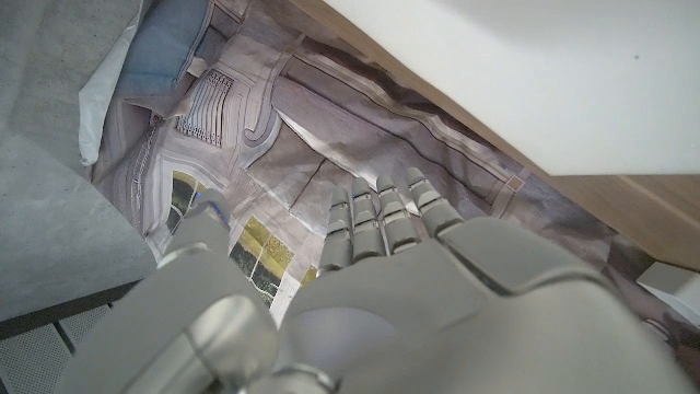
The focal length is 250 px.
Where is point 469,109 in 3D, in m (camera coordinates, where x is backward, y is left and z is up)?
(-0.390, -0.199, 0.136)

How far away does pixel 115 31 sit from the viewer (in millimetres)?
743

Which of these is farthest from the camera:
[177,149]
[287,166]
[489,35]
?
[177,149]

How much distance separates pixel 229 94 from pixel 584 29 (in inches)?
25.76

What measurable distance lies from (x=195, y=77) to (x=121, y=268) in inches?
45.10

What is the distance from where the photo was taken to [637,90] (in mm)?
181

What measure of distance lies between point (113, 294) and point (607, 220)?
1987mm

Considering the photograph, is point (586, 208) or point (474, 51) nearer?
point (474, 51)

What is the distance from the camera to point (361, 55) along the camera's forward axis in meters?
0.568

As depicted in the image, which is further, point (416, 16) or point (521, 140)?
point (521, 140)

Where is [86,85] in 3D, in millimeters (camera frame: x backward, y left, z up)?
(-788, 828, 345)

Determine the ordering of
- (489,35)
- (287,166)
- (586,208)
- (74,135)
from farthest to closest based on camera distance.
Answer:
(74,135) > (287,166) > (586,208) > (489,35)

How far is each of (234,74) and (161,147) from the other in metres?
0.310

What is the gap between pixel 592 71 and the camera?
193 mm

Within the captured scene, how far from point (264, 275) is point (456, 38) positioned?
0.541 meters

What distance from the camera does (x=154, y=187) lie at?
0.765m

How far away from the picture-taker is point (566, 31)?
0.592ft

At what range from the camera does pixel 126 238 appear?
1213 mm

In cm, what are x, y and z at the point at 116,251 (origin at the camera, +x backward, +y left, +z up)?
(-122.4, 114.1, -22.3)

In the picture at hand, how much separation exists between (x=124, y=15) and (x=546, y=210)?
3.936 ft

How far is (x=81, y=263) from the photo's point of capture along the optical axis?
114.3 centimetres

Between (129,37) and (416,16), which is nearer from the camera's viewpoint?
(416,16)

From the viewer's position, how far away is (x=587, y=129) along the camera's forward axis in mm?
246
